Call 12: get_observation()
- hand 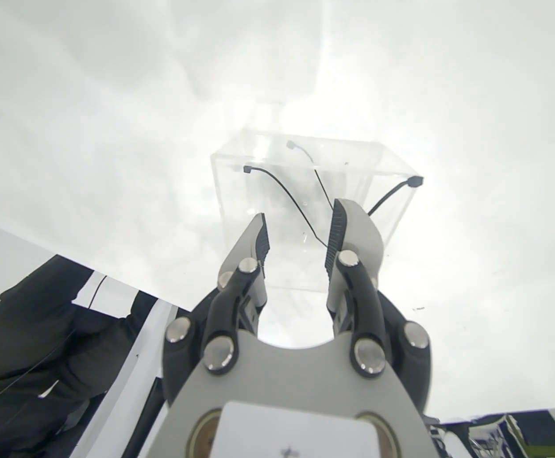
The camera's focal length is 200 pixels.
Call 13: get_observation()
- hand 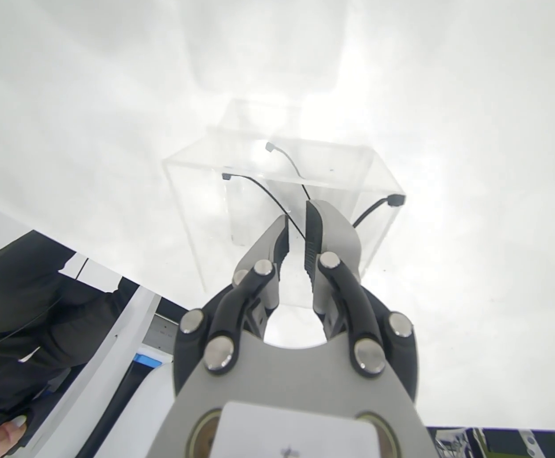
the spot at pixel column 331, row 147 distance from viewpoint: 10.4 cm
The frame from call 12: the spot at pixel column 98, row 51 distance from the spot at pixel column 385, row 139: 16.4 cm
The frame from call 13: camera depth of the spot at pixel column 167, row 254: 19.9 cm
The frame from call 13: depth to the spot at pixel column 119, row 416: 28.8 cm
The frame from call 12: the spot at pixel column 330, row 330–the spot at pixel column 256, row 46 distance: 29.6 cm
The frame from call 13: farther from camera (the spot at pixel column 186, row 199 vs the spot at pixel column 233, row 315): the spot at pixel column 186, row 199
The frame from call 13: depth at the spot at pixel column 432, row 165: 9.9 cm
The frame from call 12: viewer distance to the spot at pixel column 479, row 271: 16.7 cm
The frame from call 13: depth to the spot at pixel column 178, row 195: 14.8 cm
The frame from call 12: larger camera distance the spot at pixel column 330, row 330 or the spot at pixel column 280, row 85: the spot at pixel column 330, row 330
